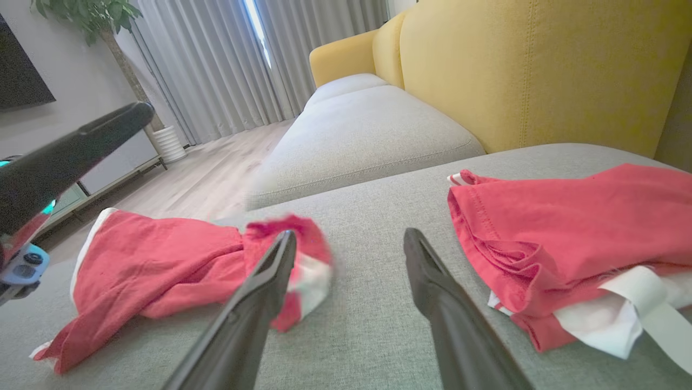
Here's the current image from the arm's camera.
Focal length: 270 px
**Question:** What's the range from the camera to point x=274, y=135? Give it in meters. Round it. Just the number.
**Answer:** 2.8

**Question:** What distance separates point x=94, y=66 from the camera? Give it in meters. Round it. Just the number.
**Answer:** 2.4

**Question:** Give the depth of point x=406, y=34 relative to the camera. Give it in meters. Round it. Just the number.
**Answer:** 1.2

